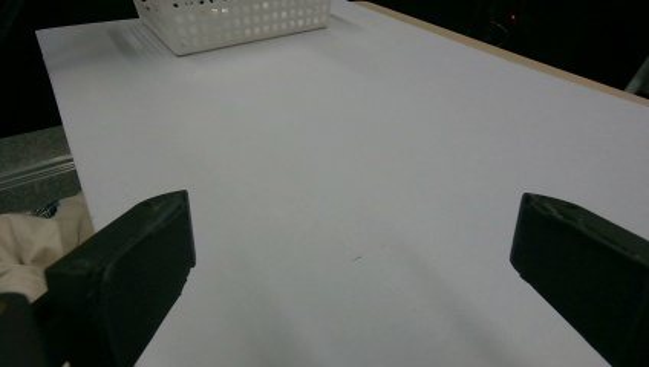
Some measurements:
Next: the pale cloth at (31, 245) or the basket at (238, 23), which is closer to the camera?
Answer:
The pale cloth
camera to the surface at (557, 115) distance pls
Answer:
34 centimeters
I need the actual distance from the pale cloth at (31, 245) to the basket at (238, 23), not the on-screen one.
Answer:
32 centimeters
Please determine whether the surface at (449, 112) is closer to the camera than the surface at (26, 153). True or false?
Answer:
True
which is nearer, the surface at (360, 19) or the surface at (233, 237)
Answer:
The surface at (233, 237)
